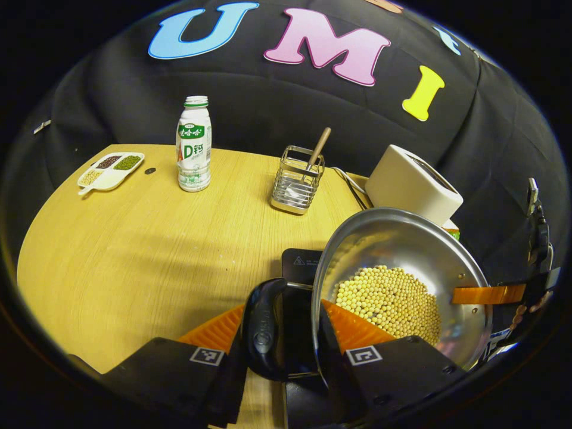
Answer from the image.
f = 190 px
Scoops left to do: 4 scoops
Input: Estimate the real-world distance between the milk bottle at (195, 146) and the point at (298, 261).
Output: Roughly 26.0 cm.
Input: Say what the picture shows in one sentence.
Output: The picture shows a wide-angle view from a gripper beside a metal pot of yellow beans on a wooden table, with a few kitchen items further back.
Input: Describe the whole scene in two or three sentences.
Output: A gripper with orange fingers is close to a metal pot holding small yellow beans on a light wooden table. Behind it on the table are a bottle, a wire utensil holder, a white appliance and a divided tray. A black cloth backdrop decorated with colorful letters hangs behind the table.
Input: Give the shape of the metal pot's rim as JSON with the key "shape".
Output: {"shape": "round"}
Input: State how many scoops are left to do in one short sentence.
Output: There are 4 scoops left to do.
